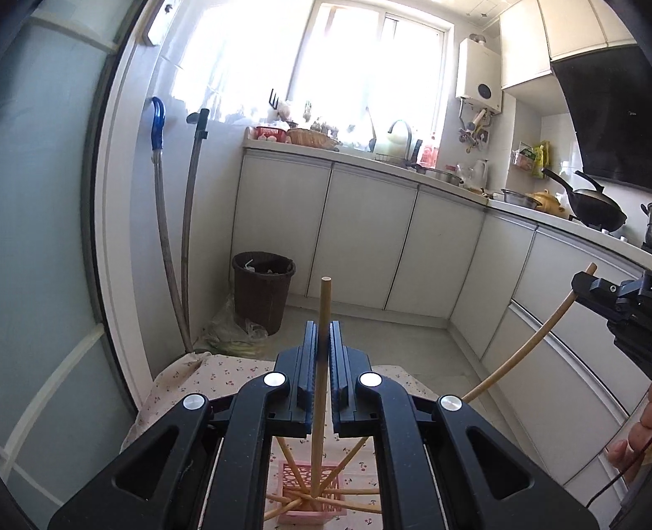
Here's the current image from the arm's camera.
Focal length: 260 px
the brown waste bin seen at <264, 290>/the wooden chopstick seen at <325, 303> closer to camera - the wooden chopstick
estimated 3D distance, the spot at <276, 163> to the wooden chopstick seen at <325, 303> - 106 centimetres
closer: the spot at <424, 60> or the spot at <380, 213> - the spot at <380, 213>
the spot at <442, 73> distance from lens - 141 centimetres
camera range to the spot at <276, 163> - 106 centimetres
